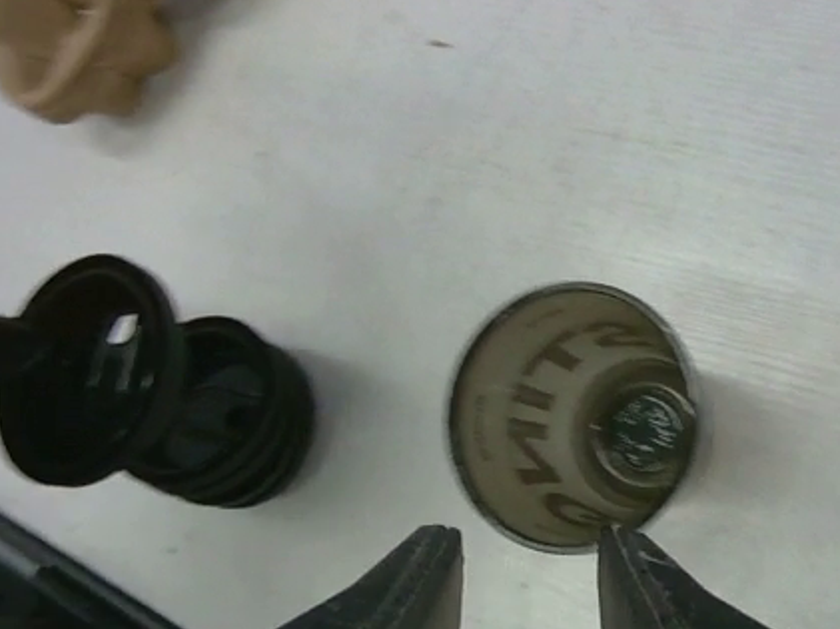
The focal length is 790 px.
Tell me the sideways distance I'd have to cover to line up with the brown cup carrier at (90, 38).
Left: 23.8 cm
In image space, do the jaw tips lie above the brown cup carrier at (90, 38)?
No
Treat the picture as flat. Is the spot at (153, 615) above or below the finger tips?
Below
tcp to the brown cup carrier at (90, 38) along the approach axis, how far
~34.6 cm
